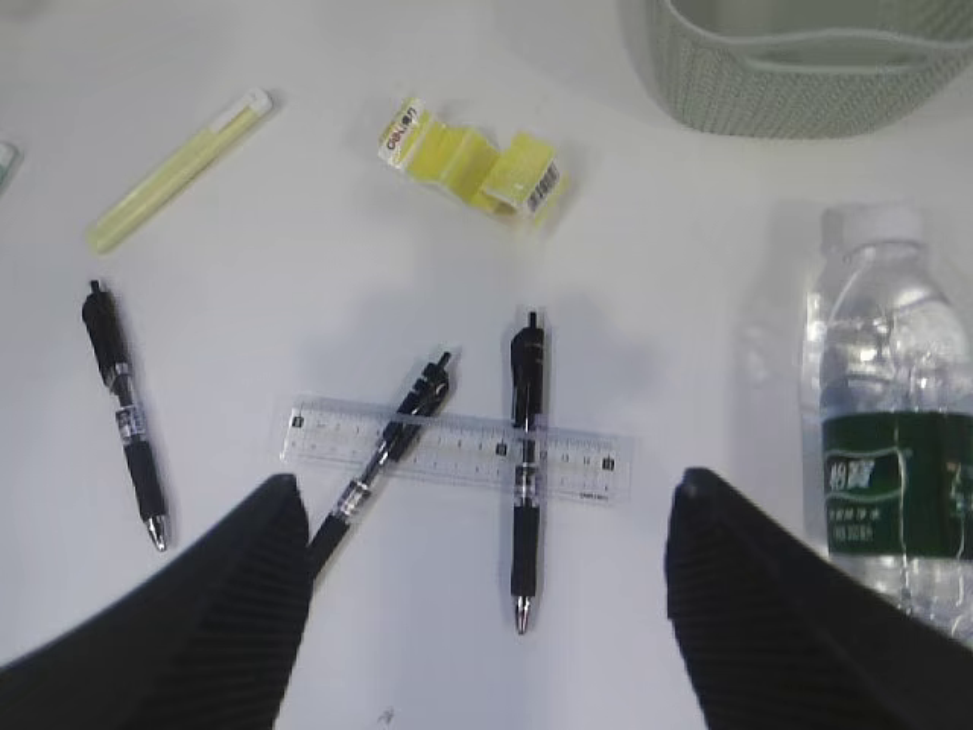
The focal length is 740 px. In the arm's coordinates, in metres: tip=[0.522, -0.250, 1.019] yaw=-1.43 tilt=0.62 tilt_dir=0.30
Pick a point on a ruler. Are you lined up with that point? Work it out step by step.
Ruler: pixel (461, 449)
Going straight down, the gripper lands at: (529, 480)
Gap right in the picture ≈ -0.032 m
Gap up in the picture ≈ 0.015 m
Picture right, in the arm's axes = (cos(yaw), sin(yaw)) = (cos(-1.43), sin(-1.43)) = (0.140, -0.990)
Picture up, in the arm's axes = (-sin(yaw), cos(yaw)) = (0.990, 0.140)
Move = gap right * picture right + gap up * picture up = -0.032 * (0.140, -0.990) + 0.015 * (0.990, 0.140) = (0.010, 0.034) m
Goal = tip + move = (0.522, -0.250) + (0.010, 0.034) = (0.532, -0.216) m
Length of the move = sqrt(0.010^2 + 0.034^2) = 0.035 m
Lined up (within 0.02 m)? 0.035 >= 0.02, so no
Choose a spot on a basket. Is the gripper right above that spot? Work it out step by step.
Basket: pixel (795, 69)
Going straight down, the gripper lands at: (529, 480)
Gap right in the picture ≈ 0.116 m
Gap up in the picture ≈ 0.168 m
Picture right, in the arm's axes = (cos(yaw), sin(yaw)) = (cos(-1.43), sin(-1.43)) = (0.140, -0.990)
Picture up, in the arm's axes = (-sin(yaw), cos(yaw)) = (0.990, 0.140)
Move = gap right * picture right + gap up * picture up = 0.116 * (0.140, -0.990) + 0.168 * (0.990, 0.140) = (0.183, -0.091) m
Goal = tip + move = (0.522, -0.250) + (0.183, -0.091) = (0.705, -0.341) m
Length of the move = sqrt(0.183^2 + (-0.091)^2) = 0.204 m
Lined up (within 0.02 m)? 0.204 >= 0.02, so no
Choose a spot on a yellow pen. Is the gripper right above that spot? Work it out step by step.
Yellow pen: pixel (240, 114)
Going straight down, the gripper lands at: (529, 480)
Gap right in the picture ≈ -0.157 m
Gap up in the picture ≈ 0.200 m
Picture right, in the arm's axes = (cos(yaw), sin(yaw)) = (cos(-1.43), sin(-1.43)) = (0.140, -0.990)
Picture up, in the arm's axes = (-sin(yaw), cos(yaw)) = (0.990, 0.140)
Move = gap right * picture right + gap up * picture up = -0.157 * (0.140, -0.990) + 0.200 * (0.990, 0.140) = (0.176, 0.183) m
Goal = tip + move = (0.522, -0.250) + (0.176, 0.183) = (0.698, -0.067) m
Length of the move = sqrt(0.176^2 + 0.183^2) = 0.254 m
Lined up (within 0.02 m)? 0.254 >= 0.02, so no
